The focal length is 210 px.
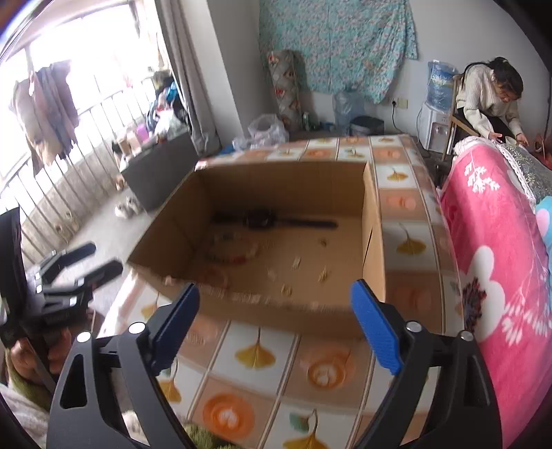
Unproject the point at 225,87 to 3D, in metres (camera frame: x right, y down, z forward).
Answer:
(-0.359, -1.059, 1.322)

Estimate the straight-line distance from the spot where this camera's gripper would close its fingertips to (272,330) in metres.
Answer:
0.152

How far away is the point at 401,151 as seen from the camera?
47.3 cm

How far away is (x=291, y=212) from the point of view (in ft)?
1.248

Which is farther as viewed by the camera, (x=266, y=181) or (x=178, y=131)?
(x=178, y=131)

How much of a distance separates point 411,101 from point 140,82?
9.342 feet

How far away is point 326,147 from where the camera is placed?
56.2 centimetres

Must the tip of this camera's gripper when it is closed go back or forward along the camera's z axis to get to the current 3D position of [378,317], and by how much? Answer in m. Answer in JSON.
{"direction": "back", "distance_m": 0.055}

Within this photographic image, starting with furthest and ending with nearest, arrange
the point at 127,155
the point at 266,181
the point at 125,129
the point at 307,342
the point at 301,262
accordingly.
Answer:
the point at 125,129
the point at 127,155
the point at 266,181
the point at 301,262
the point at 307,342

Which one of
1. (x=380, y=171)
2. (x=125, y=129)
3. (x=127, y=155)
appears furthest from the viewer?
(x=125, y=129)

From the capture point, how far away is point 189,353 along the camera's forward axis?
0.791ft

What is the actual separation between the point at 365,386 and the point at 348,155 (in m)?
0.503

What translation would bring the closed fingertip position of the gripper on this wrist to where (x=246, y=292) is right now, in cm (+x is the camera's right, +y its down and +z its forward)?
(-4.0, 5.5, 16.6)

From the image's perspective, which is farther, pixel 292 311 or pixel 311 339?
pixel 311 339

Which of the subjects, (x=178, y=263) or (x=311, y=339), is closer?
(x=311, y=339)

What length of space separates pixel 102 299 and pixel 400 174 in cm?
147.5

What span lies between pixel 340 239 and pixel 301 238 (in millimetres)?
64

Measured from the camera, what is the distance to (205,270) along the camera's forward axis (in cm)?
33.5

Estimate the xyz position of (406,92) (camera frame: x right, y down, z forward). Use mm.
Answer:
(1083, -1104, 1213)

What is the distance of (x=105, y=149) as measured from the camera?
65.02 inches

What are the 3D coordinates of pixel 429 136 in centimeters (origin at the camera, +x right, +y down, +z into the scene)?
(120.8, -70.8, 119.7)

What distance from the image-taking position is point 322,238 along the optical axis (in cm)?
33.6

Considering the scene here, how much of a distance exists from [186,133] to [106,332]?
4.345 ft

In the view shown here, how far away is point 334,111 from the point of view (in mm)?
1568

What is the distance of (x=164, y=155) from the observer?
1.241 m

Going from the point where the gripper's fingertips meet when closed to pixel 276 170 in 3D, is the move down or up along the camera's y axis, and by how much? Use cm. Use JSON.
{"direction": "up", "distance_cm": 12.7}

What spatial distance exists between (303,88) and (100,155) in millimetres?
2186
